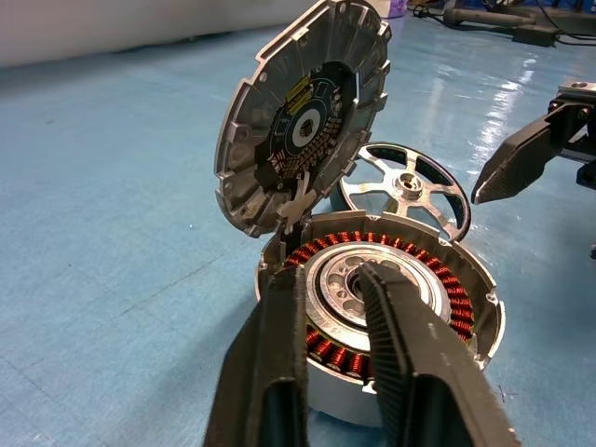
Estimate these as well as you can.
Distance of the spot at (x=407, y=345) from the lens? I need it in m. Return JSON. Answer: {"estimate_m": 0.068}
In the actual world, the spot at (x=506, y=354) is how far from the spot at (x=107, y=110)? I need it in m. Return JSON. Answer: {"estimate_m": 0.375}
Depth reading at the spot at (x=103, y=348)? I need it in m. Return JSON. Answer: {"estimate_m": 0.151}
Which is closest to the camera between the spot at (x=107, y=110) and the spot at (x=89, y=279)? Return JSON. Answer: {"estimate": "spot at (x=89, y=279)"}
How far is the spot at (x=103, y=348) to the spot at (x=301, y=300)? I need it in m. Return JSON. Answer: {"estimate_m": 0.109}
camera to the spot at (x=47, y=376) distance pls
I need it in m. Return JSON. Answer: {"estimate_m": 0.140}
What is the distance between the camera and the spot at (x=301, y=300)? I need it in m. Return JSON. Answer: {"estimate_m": 0.084}
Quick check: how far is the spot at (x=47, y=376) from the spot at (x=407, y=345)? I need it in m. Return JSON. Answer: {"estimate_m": 0.140}
